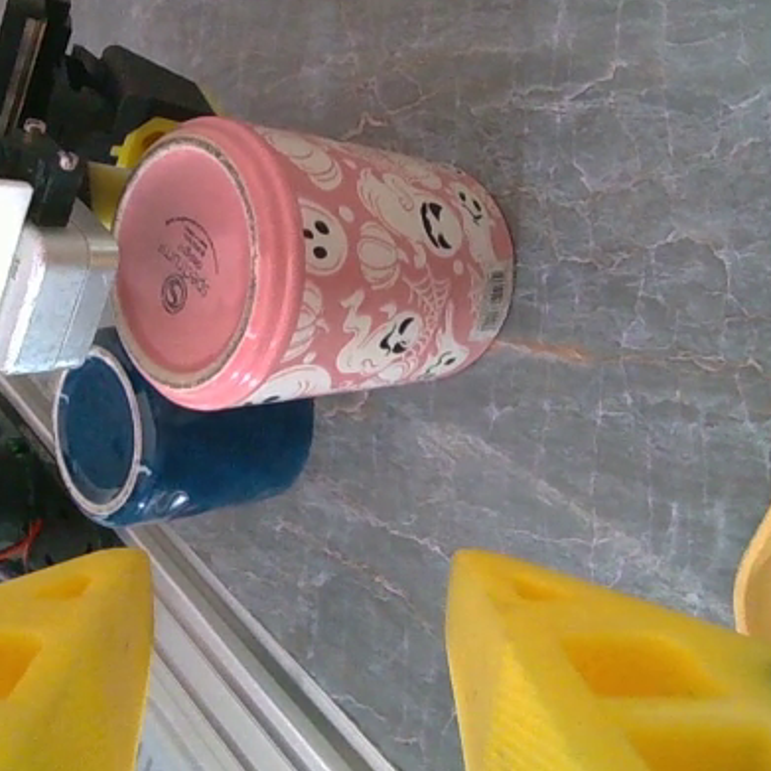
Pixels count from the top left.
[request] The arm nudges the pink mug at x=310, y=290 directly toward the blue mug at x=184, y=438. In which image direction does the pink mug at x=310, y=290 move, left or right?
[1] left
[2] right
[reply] [1] left
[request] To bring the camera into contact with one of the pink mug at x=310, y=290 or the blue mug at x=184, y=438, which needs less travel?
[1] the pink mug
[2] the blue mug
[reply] [1] the pink mug
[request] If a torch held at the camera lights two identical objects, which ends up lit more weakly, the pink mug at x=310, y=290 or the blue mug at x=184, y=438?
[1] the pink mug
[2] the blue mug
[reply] [2] the blue mug
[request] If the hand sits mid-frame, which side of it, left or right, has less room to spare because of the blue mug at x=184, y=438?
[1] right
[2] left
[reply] [2] left
